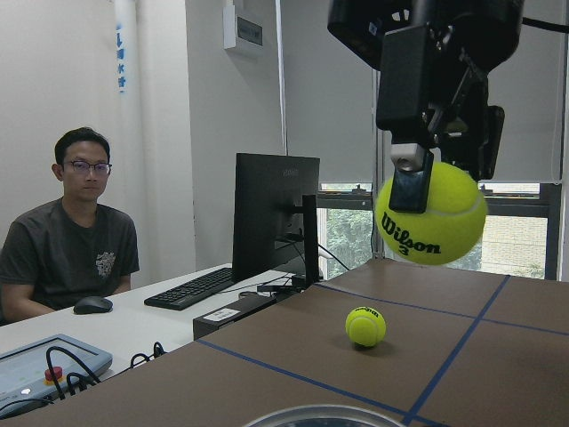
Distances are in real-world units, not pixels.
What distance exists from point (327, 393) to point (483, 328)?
384 millimetres

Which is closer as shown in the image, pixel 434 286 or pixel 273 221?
pixel 434 286

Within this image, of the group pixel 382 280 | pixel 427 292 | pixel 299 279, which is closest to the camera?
pixel 427 292

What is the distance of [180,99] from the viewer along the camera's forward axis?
7.230 feet

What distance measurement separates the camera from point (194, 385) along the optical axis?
595 millimetres

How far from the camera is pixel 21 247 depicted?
53.70 inches

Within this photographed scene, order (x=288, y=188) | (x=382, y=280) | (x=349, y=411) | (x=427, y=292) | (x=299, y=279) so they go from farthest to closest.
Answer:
(x=299, y=279) > (x=288, y=188) > (x=382, y=280) > (x=427, y=292) > (x=349, y=411)

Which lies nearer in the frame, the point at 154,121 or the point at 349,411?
the point at 349,411

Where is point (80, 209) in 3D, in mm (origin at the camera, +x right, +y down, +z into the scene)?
(-737, -21, 1491)

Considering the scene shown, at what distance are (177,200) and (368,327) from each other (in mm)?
1800

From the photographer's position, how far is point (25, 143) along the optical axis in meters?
2.014

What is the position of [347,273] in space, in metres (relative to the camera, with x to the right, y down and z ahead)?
(0.180, 0.167, 1.184)

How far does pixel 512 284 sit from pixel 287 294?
59.8 cm

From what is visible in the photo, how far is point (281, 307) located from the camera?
916 millimetres

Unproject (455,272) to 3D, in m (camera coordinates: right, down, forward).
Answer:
(0.487, 0.164, 1.174)

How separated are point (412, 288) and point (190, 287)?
706 millimetres

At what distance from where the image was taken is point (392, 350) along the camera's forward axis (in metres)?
0.695

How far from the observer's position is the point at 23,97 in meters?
1.995

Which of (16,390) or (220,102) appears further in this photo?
(220,102)

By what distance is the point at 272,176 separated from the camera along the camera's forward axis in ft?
3.655

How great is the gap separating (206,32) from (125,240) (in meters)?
1.267

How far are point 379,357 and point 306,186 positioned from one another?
0.724 m

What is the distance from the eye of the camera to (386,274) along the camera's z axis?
3.828 ft
